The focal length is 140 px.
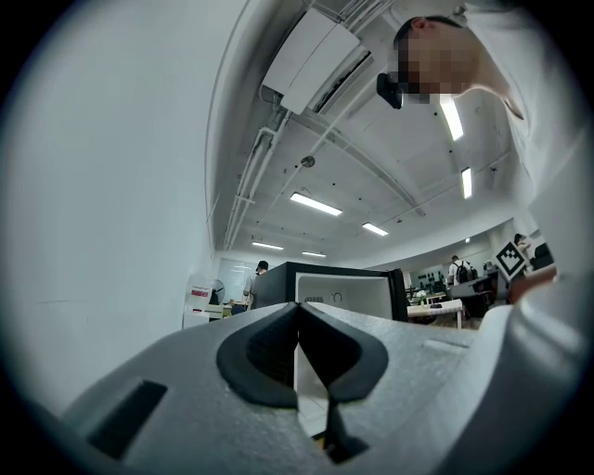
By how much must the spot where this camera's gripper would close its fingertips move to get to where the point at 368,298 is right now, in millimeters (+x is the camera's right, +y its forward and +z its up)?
(273, 373, -191)

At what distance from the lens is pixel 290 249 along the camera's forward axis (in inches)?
234.60

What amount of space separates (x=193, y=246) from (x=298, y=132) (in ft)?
7.77

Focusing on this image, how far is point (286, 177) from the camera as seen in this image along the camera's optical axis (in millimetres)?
3094

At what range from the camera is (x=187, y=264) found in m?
1.26

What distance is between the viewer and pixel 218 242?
4620 millimetres

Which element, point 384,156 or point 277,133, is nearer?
point 277,133

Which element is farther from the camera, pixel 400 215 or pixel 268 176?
pixel 400 215

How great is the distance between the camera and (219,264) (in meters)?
4.70

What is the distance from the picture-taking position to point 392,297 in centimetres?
41.6

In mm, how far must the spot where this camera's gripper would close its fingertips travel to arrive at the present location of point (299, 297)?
420

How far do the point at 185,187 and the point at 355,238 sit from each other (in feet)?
19.53

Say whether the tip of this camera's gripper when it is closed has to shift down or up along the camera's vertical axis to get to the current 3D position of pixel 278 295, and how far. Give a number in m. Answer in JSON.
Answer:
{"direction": "down", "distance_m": 0.083}

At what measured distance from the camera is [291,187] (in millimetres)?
3399

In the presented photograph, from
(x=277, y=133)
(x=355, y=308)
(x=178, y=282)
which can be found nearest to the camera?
(x=355, y=308)

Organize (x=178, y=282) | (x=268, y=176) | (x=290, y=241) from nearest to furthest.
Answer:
(x=178, y=282)
(x=268, y=176)
(x=290, y=241)

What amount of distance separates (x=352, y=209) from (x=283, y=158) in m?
2.62

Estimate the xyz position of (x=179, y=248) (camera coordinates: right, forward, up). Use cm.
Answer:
(-94.6, 93.6, -10.1)

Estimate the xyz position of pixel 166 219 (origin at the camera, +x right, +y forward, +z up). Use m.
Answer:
(-0.726, 0.613, 0.091)

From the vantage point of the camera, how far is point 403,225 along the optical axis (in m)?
4.34

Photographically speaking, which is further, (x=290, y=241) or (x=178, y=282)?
(x=290, y=241)

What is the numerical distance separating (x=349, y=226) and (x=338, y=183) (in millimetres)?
2322

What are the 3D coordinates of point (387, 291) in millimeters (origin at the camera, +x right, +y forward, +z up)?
(322, 427, -200)

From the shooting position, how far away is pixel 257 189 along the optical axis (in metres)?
3.46

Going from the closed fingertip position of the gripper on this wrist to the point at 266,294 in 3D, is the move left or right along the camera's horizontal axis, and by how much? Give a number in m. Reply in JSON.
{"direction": "left", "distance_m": 0.096}

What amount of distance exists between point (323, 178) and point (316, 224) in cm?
218.4

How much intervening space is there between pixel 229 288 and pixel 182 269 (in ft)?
13.10
